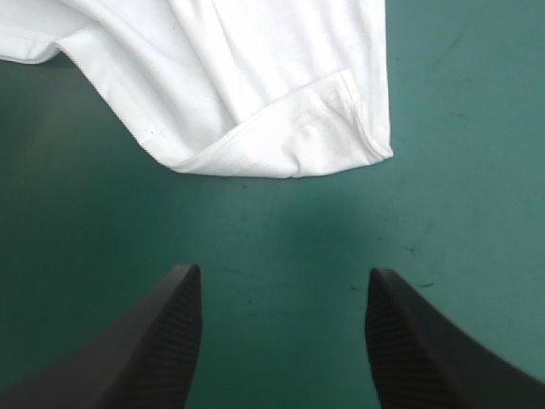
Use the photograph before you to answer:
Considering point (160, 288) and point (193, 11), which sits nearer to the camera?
point (160, 288)

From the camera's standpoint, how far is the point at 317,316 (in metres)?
0.295

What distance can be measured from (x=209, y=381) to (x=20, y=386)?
0.249 m

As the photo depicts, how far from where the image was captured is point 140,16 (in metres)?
0.284

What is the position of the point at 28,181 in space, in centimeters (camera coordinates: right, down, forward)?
(-16.2, -1.6, 31.3)

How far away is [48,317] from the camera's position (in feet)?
1.030

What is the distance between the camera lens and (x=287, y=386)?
0.979 feet

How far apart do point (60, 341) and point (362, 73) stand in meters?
0.261

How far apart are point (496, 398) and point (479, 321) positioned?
0.787 feet

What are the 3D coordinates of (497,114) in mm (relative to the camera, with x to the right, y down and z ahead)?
(137, -55, 280)

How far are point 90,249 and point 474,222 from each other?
24.4cm

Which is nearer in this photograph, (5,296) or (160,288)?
(160,288)

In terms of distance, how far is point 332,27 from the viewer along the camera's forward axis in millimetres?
286

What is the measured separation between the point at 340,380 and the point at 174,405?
0.214 meters

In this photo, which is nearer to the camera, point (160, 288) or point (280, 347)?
point (160, 288)

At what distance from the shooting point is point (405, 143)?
286 mm

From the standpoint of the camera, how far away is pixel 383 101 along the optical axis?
28.4 cm

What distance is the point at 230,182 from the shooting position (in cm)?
29.8

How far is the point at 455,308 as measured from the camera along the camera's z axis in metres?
0.286

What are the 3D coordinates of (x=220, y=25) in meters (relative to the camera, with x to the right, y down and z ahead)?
(-0.032, -0.109, 0.279)

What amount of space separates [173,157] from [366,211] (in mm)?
125
